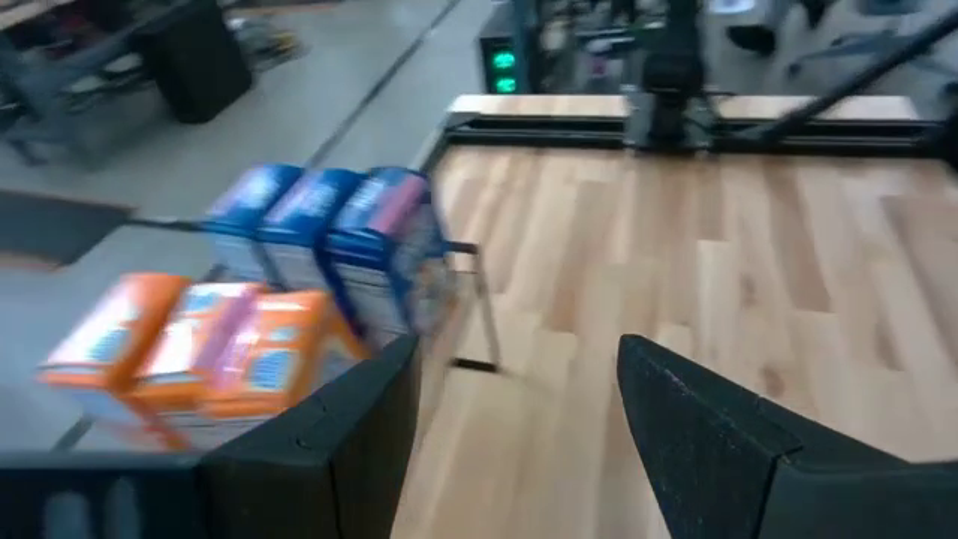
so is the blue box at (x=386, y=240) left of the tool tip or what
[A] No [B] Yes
[B]
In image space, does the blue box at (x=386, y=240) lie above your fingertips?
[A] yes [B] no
[A]
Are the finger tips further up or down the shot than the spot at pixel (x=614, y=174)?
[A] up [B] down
[B]
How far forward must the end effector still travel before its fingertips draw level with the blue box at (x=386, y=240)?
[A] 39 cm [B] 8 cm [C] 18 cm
[C]
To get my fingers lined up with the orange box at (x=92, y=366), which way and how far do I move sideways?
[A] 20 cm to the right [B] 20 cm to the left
[B]
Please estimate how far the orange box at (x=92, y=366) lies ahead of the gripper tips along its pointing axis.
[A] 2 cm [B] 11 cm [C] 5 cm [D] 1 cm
[B]
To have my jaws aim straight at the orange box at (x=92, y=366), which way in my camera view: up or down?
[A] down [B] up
[A]
